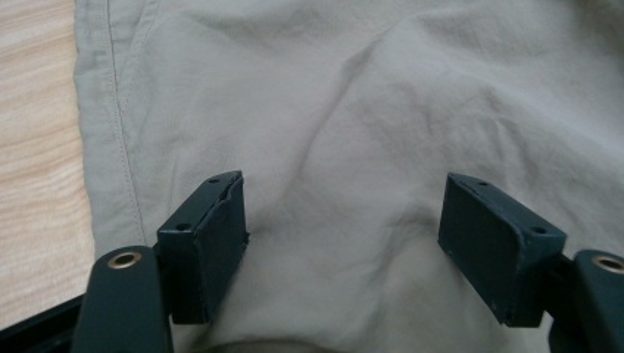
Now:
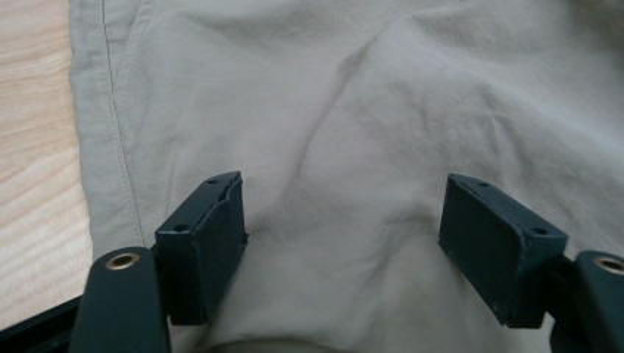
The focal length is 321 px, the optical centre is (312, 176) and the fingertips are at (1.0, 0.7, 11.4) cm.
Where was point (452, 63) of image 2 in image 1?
[585, 207]
